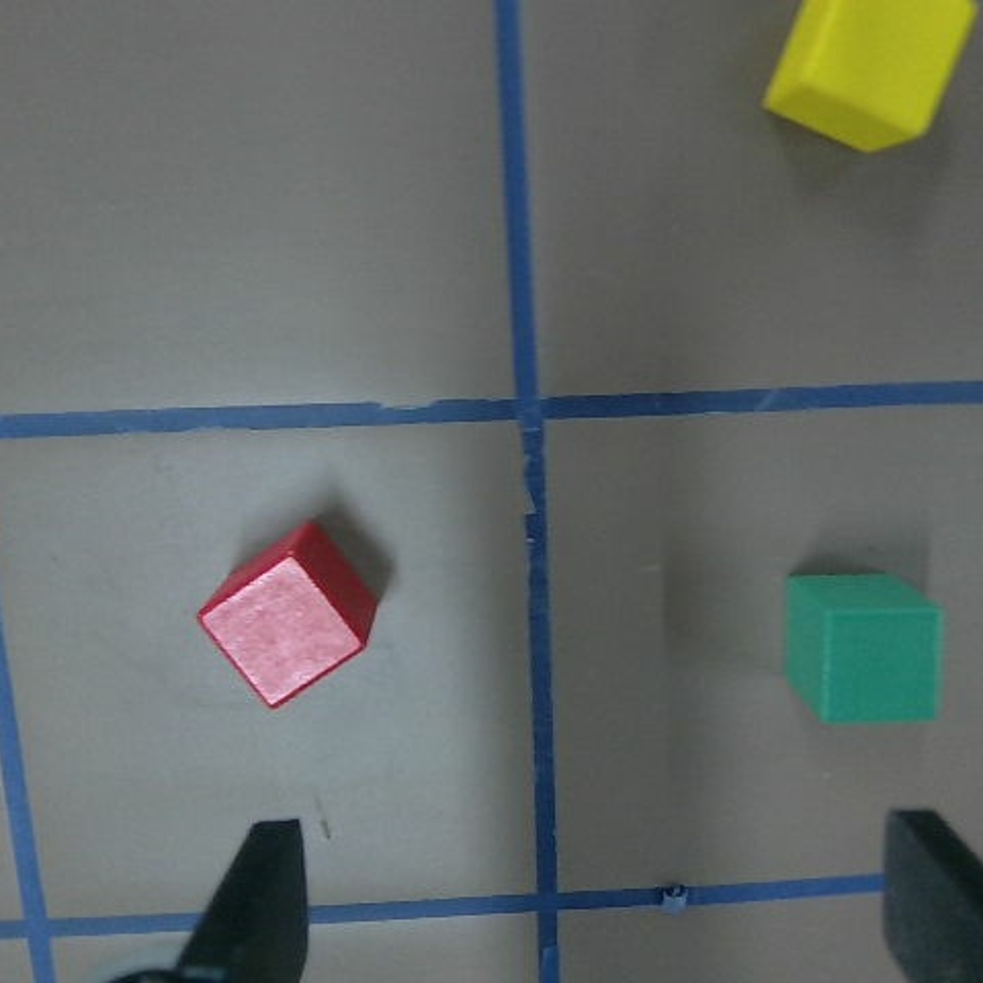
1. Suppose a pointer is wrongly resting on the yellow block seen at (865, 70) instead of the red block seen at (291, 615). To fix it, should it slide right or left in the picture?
left
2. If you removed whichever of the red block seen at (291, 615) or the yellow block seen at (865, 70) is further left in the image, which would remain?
the yellow block
